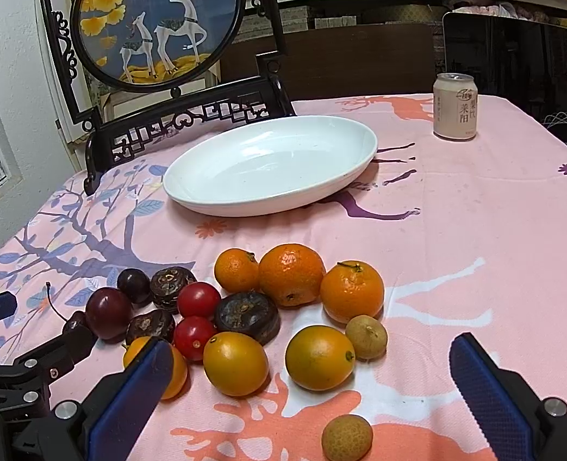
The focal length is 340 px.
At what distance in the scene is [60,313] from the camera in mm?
260

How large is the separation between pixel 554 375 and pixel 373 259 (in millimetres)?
160

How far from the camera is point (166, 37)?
0.478 m

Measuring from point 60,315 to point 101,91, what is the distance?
1.560 metres

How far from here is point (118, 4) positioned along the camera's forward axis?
1.377ft

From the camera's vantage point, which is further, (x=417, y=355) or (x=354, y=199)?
(x=354, y=199)

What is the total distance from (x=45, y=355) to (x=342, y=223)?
254 millimetres

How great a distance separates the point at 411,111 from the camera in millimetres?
535

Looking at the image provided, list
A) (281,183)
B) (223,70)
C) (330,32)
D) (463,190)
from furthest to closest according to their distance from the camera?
(223,70)
(330,32)
(281,183)
(463,190)

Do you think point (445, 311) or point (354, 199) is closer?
point (445, 311)

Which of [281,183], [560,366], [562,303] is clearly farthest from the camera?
[281,183]

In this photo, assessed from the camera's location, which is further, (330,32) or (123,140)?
(330,32)

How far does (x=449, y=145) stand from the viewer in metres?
0.397

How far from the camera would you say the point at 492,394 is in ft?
0.225

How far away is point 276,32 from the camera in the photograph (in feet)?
1.665

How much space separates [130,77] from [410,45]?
3.119 feet

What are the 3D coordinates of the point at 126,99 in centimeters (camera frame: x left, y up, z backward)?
(73.4, 60.6, -134.8)

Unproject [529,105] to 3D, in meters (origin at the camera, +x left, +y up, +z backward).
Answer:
(-0.875, 0.467, -0.910)

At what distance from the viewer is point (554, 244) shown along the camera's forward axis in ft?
0.693

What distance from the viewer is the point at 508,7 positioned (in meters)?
0.835

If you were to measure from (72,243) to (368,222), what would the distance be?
365 mm

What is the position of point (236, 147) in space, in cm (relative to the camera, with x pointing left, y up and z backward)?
(6.9, 12.1, -47.8)

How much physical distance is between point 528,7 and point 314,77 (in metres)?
0.947
